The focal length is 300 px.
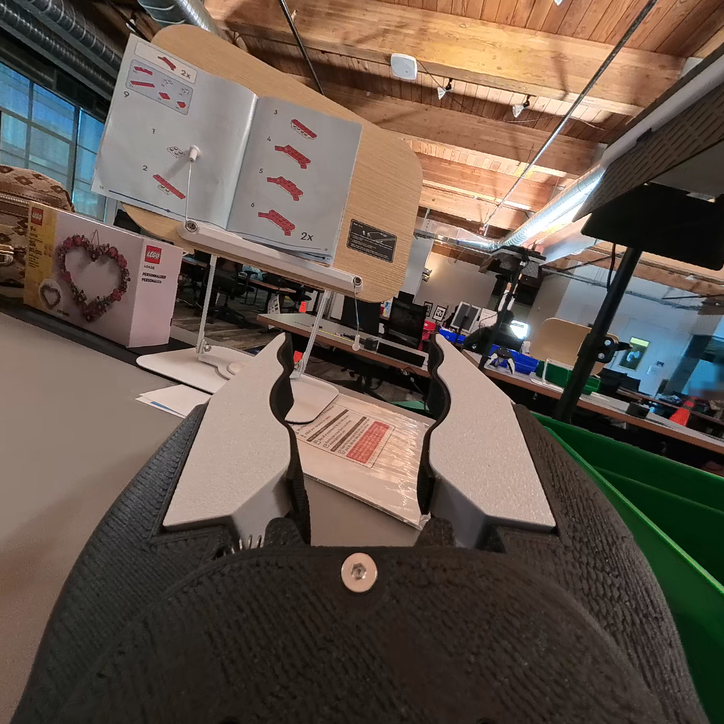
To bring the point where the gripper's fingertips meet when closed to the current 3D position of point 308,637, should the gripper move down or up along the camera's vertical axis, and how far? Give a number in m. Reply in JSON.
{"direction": "down", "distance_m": 0.053}

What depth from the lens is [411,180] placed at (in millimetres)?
437

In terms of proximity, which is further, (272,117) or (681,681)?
(272,117)

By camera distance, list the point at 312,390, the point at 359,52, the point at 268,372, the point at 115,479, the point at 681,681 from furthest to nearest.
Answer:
the point at 359,52
the point at 312,390
the point at 115,479
the point at 268,372
the point at 681,681

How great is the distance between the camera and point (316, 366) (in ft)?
9.850

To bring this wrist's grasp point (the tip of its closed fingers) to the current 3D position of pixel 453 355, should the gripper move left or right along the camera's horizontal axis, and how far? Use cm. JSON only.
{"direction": "right", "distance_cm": 3.5}

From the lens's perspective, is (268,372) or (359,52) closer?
(268,372)

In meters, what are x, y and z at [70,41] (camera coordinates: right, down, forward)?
(-3.573, -3.929, 3.721)

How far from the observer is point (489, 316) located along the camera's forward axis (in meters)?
3.699

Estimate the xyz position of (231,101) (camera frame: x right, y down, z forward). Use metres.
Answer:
(-0.147, -0.293, 0.342)

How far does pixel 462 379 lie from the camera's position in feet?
0.332

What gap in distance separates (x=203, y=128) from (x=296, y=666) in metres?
0.448

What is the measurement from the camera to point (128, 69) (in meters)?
0.308

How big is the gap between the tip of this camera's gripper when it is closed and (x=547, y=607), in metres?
0.122

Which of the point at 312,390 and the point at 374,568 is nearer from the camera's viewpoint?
the point at 374,568

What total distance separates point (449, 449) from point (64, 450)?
0.253 metres

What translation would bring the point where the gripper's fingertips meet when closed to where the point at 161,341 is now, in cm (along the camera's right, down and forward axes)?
(-28.8, -1.6, 28.5)

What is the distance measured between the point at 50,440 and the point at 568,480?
29.0 cm

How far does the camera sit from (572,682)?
3.9 centimetres

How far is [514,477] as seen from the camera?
0.228ft

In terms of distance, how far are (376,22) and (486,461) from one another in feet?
13.531

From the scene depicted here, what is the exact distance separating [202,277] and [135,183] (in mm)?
4859

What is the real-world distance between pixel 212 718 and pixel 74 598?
33 mm

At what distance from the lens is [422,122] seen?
3.932 metres

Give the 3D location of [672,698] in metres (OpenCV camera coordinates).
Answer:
(0.042, 0.045, 0.041)

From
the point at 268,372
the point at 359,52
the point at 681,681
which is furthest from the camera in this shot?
the point at 359,52

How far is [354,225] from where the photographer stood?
1.326 feet
